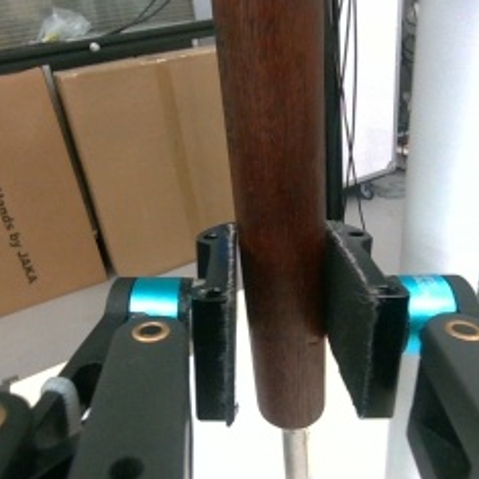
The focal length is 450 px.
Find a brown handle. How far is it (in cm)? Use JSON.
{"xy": [268, 31], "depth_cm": 7.3}
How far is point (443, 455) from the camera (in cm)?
6.6
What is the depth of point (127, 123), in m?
1.76
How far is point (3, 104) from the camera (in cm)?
161.9
